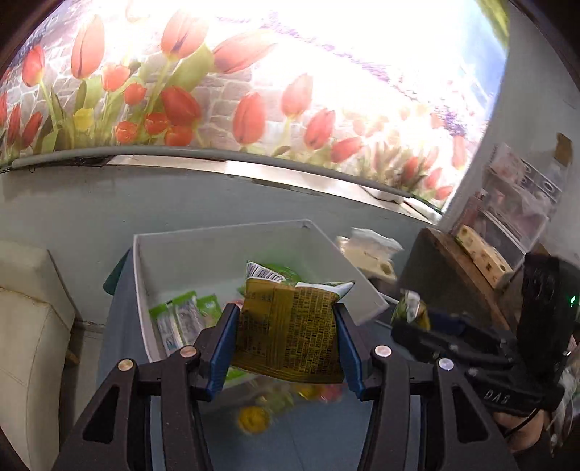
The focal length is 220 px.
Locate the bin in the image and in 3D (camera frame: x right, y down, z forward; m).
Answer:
(232, 250), at (-0.084, 0.000, 0.338)

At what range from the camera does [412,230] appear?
0.679 m

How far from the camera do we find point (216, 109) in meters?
0.320

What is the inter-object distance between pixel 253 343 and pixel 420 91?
615 mm

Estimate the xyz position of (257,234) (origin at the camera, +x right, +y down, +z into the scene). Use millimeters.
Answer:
(-45, -24, 348)

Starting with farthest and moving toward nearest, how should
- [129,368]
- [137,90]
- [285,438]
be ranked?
1. [137,90]
2. [285,438]
3. [129,368]

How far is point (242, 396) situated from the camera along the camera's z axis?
233 mm

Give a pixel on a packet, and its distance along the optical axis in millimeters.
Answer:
[288, 333], 102 millimeters

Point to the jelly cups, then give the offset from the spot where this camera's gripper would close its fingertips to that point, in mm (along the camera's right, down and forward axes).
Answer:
(253, 418), offset (-40, 175, 87)

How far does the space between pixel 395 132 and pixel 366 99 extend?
127 mm

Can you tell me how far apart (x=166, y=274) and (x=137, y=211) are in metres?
0.235

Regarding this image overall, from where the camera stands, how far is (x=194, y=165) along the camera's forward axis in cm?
42.0

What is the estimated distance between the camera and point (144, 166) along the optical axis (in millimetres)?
366

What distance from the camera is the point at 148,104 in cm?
26.5

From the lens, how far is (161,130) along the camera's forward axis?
307mm

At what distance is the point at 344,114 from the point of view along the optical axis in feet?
1.277

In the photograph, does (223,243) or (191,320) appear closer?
(191,320)

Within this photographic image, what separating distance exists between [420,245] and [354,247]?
0.492 metres

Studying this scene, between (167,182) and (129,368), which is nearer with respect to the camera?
(129,368)

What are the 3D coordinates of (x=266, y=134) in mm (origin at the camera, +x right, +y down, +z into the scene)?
(-37, -218, 382)
